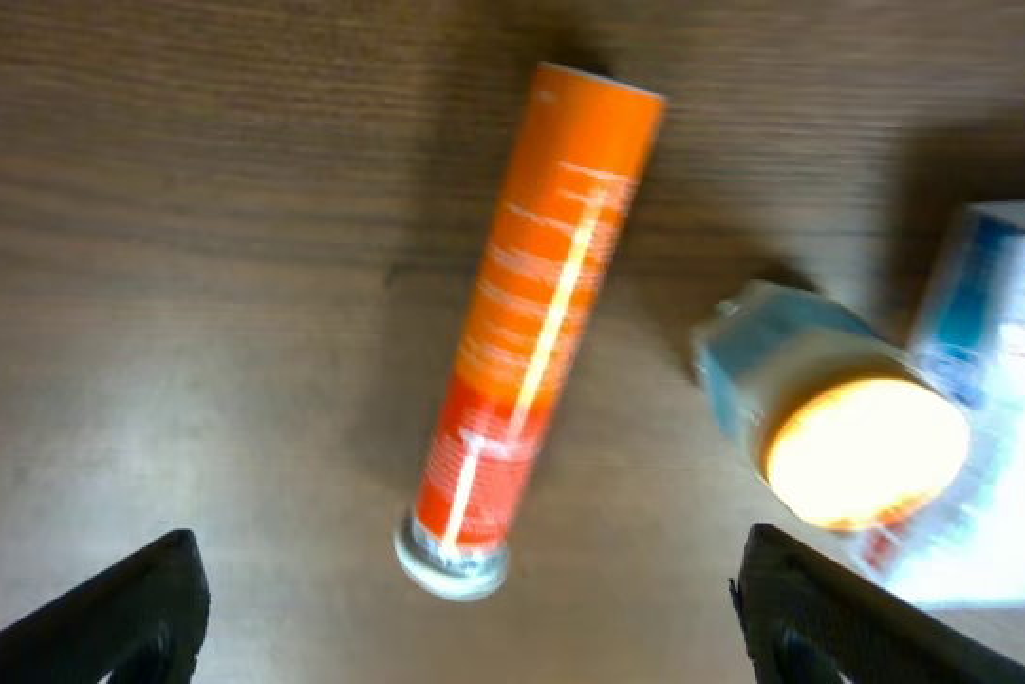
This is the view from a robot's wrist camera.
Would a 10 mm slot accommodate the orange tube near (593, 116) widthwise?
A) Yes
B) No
B) No
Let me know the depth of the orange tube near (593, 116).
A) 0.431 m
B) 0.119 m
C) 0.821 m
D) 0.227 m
B) 0.119 m
